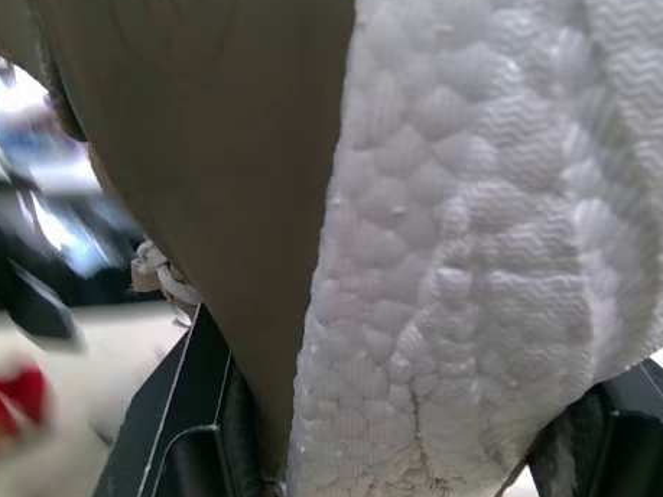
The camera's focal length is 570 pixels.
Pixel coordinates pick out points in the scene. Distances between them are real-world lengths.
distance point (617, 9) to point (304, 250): 4.0 cm
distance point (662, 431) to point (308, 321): 4.1 cm
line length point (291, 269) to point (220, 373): 1.8 cm
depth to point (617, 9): 5.5 cm
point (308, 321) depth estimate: 6.1 cm
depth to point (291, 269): 6.2 cm
